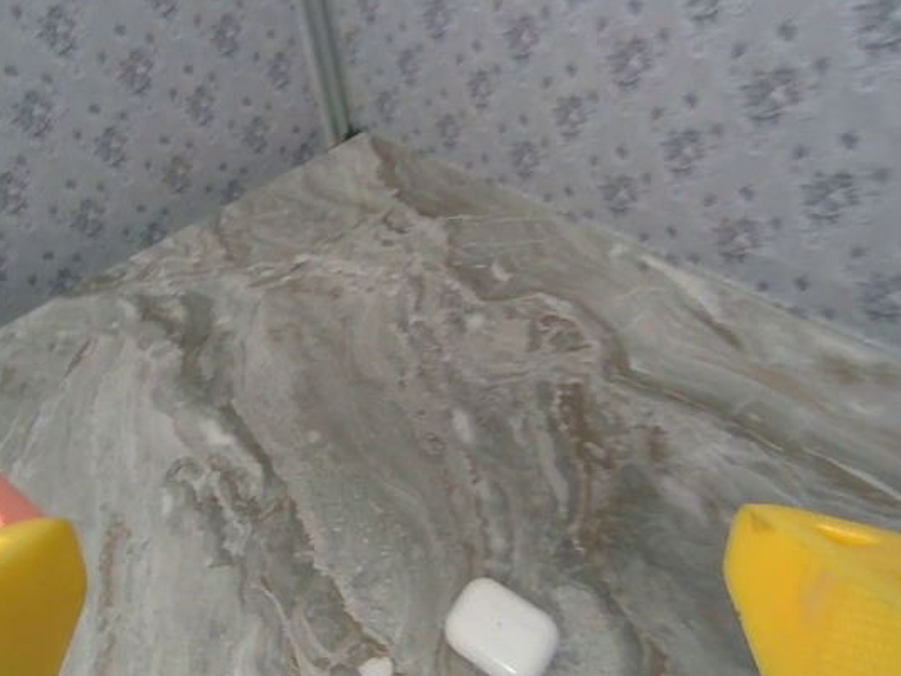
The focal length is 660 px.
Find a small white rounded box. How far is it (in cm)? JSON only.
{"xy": [501, 631], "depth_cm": 35.9}
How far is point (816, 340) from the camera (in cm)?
50.4
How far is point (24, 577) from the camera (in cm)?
8.1
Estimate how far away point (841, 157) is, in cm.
45.7
